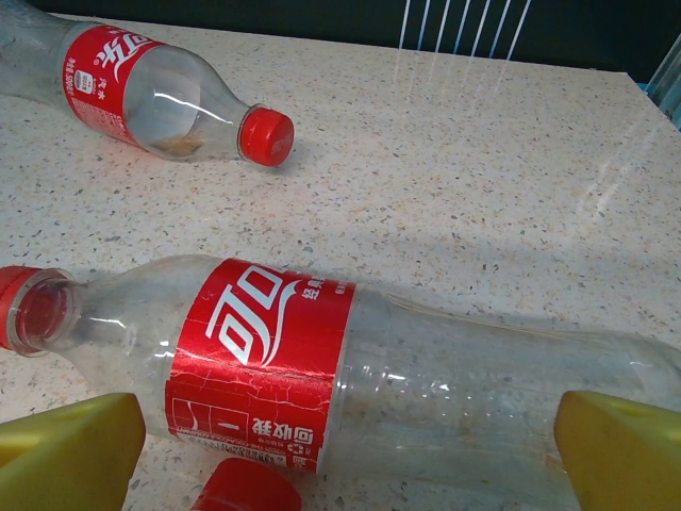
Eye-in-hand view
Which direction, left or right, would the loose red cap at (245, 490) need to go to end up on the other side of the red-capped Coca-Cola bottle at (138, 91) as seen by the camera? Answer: left
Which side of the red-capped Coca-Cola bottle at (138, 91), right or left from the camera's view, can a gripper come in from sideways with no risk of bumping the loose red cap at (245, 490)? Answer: left
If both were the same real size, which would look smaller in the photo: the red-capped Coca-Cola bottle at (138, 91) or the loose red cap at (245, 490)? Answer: the red-capped Coca-Cola bottle
